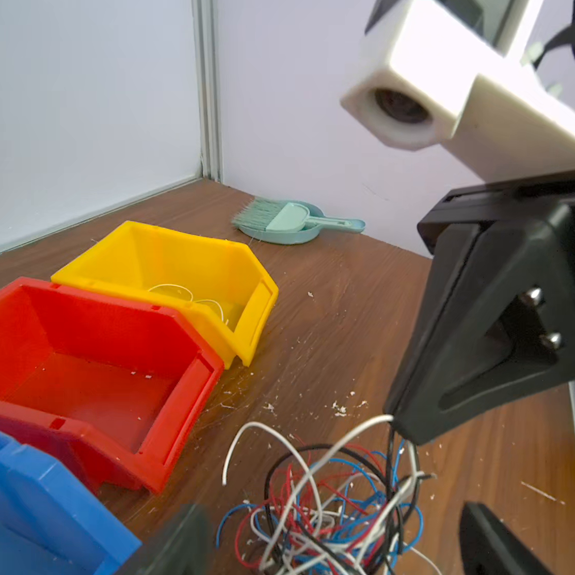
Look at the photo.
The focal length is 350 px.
Sliding the red bin at (85, 371) over to the yellow bin at (206, 277) would move it in the image in this vertical direction: up.
Horizontal move in the image needed to bring the yellow bin at (206, 277) to the red bin at (85, 371): left.
